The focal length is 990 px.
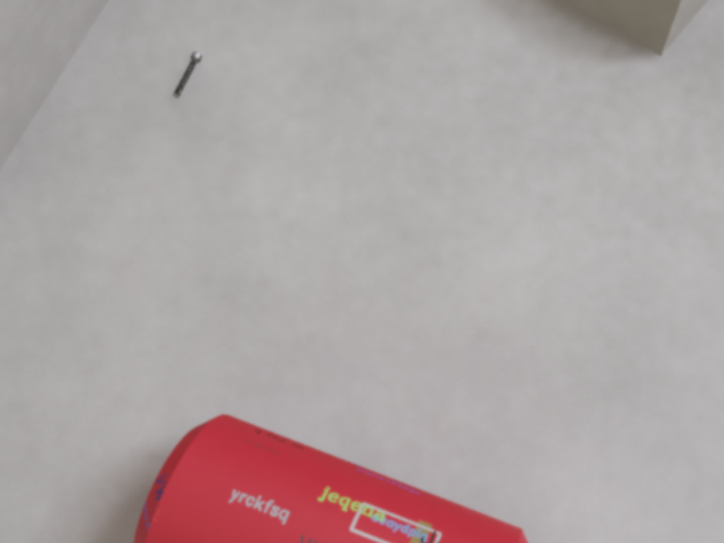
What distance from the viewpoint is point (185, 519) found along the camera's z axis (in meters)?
0.291

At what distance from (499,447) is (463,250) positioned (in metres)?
0.079

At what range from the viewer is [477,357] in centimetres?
36.7

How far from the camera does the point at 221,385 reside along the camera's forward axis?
14.53 inches

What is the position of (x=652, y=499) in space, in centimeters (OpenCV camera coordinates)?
(10.2, 8.0, 34.2)

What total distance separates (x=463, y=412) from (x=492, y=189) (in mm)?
93

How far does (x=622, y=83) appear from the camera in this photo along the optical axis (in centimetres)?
41.1

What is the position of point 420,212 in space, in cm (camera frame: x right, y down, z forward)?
(2.3, -2.4, 39.2)

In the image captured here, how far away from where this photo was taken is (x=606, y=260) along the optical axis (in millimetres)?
379

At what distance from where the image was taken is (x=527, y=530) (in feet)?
1.118

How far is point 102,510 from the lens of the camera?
354mm

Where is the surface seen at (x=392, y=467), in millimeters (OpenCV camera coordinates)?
(11, 70, 353)

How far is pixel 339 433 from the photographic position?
359 millimetres

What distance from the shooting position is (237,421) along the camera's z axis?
1.047 ft
